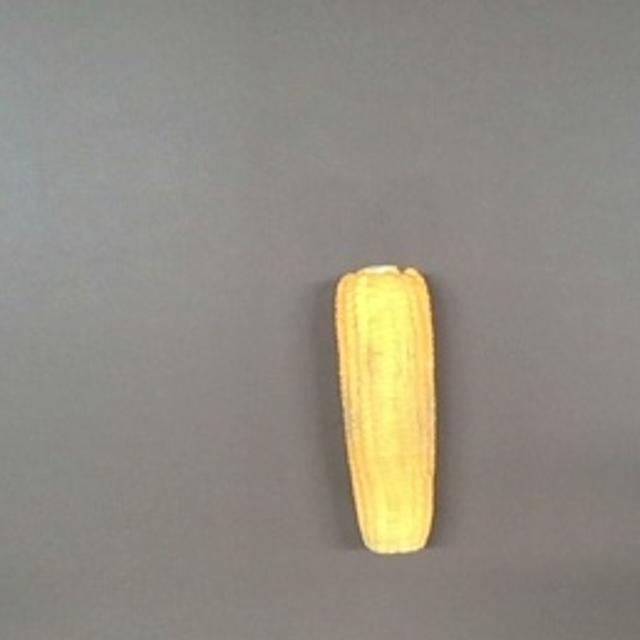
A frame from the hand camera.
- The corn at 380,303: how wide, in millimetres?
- Approximately 49 millimetres
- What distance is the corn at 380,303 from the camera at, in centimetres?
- Approximately 49.8 centimetres
